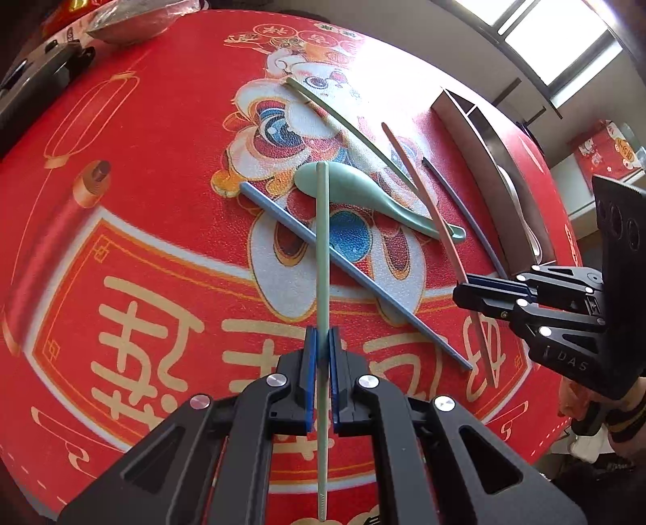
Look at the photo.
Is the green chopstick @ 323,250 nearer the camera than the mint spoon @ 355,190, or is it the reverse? the green chopstick
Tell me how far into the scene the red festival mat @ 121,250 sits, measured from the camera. 4.6 in
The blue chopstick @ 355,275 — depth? 6.2 in
